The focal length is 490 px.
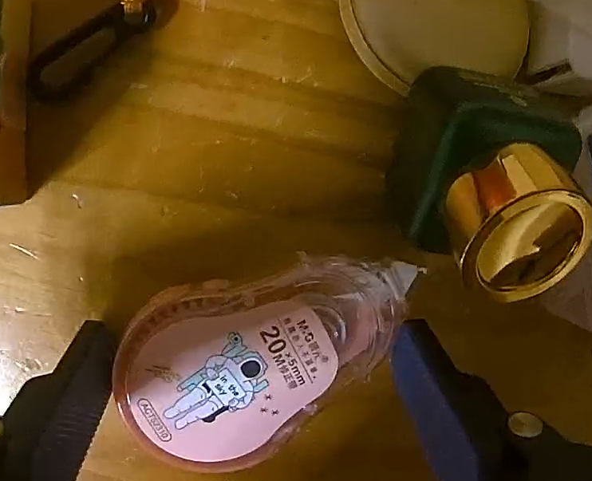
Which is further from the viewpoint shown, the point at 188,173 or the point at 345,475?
the point at 345,475

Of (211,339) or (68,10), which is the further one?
(68,10)

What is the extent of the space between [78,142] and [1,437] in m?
0.099

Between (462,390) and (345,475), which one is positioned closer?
(462,390)

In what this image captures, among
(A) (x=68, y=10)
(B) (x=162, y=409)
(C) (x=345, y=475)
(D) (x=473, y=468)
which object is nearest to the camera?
(D) (x=473, y=468)

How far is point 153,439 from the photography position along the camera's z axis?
11.0cm

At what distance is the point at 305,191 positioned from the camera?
0.156 metres

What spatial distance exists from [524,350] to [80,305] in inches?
6.57

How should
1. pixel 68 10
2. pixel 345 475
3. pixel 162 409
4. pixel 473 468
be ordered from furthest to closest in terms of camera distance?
pixel 345 475, pixel 68 10, pixel 162 409, pixel 473 468

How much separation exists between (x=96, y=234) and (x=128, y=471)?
89 mm

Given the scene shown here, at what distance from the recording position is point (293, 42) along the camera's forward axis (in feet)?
0.484

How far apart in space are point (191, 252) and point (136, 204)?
23 millimetres

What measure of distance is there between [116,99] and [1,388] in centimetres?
11.0

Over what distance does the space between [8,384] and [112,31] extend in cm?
12.7

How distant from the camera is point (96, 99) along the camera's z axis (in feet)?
0.460

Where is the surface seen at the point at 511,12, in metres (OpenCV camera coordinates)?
(0.075, -0.075, 0.143)

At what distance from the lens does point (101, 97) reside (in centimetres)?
14.1

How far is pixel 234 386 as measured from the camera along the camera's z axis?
110mm

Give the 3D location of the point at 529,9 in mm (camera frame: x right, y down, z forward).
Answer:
(84, -78, 144)

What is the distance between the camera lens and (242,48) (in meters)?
0.146

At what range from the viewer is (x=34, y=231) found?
143 mm

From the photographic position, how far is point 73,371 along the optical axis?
98 mm

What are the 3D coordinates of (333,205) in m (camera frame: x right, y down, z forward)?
(0.012, -0.011, 0.157)
